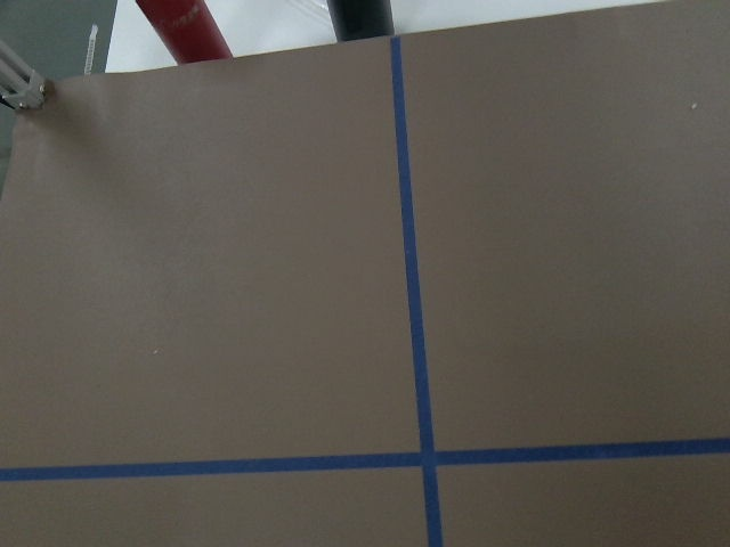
depth difference (the spot at pixel (x=9, y=66) farther than the spot at pixel (x=137, y=389)) (mm) ... 87
the spot at pixel (x=306, y=262) depth from viewpoint (mm) ... 449
depth of the spot at pixel (x=317, y=321) (mm) ... 430
the spot at pixel (x=313, y=157) z-depth (mm) ... 484
the spot at pixel (x=519, y=201) → the spot at pixel (x=9, y=66) length (mm) ... 506
camera-to-spot at pixel (x=576, y=203) distance (mm) ... 432
the spot at pixel (x=519, y=201) observed depth (mm) ... 440
